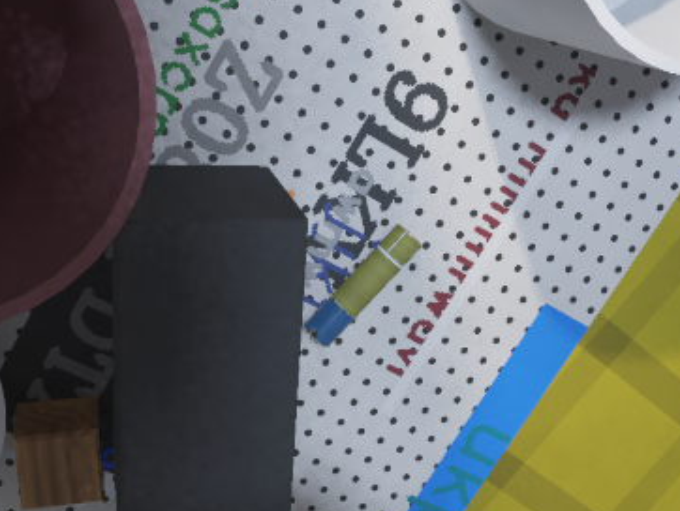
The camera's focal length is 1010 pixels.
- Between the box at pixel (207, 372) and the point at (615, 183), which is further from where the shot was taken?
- The point at (615, 183).
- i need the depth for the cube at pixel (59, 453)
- 28.7 cm.
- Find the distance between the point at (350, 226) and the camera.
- 31.3 cm.
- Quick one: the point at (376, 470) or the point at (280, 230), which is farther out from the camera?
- The point at (376, 470).
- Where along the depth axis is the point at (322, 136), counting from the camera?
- 30.2 cm.
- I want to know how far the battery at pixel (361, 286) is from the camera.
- 31.0 cm.
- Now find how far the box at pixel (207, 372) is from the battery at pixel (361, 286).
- 7.2 cm.
